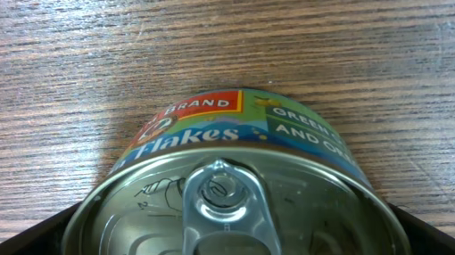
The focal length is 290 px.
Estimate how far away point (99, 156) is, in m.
0.090
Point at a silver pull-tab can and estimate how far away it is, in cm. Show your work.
Pixel: (226, 207)
Endpoints: (183, 214), (270, 214)
Span in pixels = 270 - 183 = 87 px
Real span ≈ 1.9 cm
Depth = focal length · real span / span in pixels = 290 · 1.9 / 87 = 6.3 cm
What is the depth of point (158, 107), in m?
0.083
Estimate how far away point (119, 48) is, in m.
0.076
